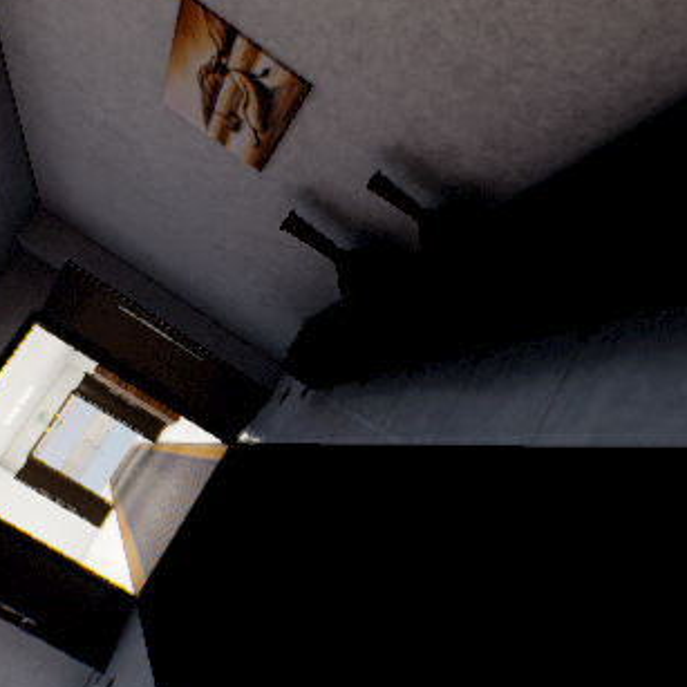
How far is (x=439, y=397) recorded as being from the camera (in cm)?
347

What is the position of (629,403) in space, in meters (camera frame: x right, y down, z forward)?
(0.84, 0.18, 2.17)

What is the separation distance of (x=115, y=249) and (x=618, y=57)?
5799mm

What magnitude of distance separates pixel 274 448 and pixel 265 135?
3019mm

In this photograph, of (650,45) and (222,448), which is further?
(222,448)

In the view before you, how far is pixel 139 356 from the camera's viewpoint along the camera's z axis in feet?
24.2

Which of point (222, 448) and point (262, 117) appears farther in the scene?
point (222, 448)

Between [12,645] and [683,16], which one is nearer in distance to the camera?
[683,16]

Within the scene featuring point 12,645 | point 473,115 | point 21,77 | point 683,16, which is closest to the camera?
point 683,16

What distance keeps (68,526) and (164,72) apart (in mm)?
16030

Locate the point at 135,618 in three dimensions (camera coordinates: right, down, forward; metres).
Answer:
(-2.04, 2.67, 6.77)

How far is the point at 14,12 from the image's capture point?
12.3 ft

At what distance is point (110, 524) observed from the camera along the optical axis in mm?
15652

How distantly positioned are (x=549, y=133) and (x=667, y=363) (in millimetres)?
922

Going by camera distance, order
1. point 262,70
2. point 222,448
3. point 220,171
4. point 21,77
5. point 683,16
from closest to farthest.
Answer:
point 683,16 → point 262,70 → point 220,171 → point 21,77 → point 222,448

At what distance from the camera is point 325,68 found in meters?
2.86

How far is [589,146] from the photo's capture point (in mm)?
2517

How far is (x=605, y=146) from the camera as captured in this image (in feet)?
8.14

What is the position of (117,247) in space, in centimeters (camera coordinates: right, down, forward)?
(-224, -94, 693)

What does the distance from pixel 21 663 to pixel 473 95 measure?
6493 mm

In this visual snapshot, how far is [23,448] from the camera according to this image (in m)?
17.5

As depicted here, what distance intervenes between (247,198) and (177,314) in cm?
331

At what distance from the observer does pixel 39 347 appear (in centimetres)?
1232
